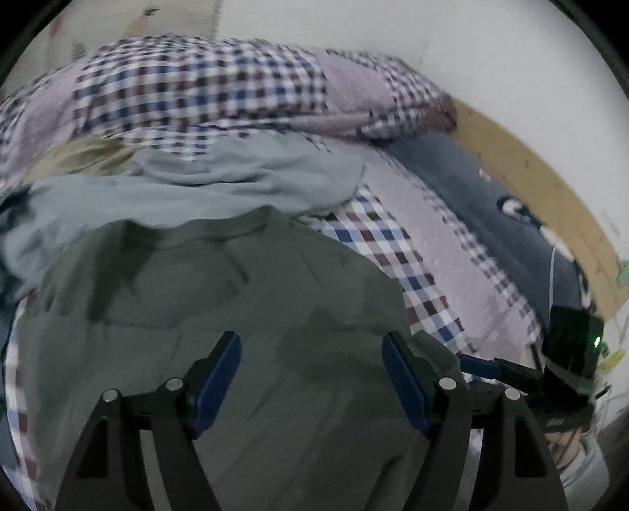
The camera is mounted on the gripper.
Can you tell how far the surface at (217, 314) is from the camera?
19.9 centimeters
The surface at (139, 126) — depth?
37.1 centimeters
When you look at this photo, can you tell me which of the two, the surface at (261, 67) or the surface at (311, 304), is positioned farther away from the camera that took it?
the surface at (261, 67)
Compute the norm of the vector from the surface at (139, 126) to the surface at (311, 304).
54.6 centimeters
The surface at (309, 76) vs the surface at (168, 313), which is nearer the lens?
the surface at (168, 313)
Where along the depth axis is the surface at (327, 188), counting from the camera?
37.2 centimeters
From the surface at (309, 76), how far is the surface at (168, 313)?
62.4 centimeters
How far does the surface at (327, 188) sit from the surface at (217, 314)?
26.7 centimeters
